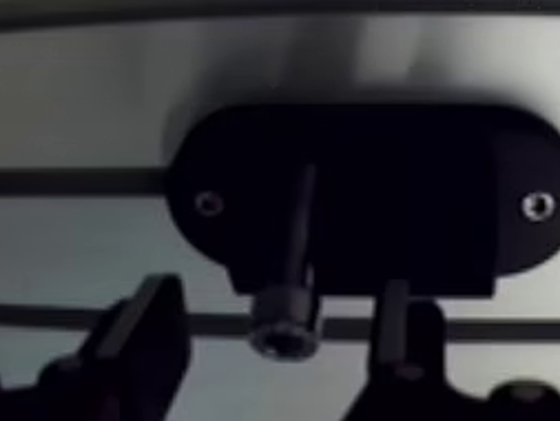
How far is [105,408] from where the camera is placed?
0.133 metres

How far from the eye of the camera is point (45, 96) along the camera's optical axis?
0.717ft

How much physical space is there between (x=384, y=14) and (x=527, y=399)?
10.3cm

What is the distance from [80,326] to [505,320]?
0.132m

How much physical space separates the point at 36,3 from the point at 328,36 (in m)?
0.077

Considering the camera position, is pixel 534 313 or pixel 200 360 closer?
pixel 534 313

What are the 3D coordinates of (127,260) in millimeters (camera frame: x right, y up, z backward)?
(-45, -14, -245)

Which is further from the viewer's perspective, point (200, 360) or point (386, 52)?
point (200, 360)

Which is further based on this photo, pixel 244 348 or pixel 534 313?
pixel 244 348

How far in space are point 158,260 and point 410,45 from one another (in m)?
0.097

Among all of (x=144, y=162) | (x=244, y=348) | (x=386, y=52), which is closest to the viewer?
(x=386, y=52)

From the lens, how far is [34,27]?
0.209m

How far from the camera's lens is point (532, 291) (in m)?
0.225

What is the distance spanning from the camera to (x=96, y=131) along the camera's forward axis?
0.222 meters

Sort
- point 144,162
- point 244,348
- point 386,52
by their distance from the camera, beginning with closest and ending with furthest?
point 386,52 < point 144,162 < point 244,348

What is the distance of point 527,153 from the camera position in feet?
0.635

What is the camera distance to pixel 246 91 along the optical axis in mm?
208

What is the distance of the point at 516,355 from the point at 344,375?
0.172ft

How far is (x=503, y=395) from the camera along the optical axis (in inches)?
4.82

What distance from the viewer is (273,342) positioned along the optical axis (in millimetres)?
178

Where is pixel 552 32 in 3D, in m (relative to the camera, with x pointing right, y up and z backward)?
(0.062, 0.041, -0.185)

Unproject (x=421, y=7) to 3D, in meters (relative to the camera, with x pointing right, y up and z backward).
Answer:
(0.032, 0.047, -0.190)
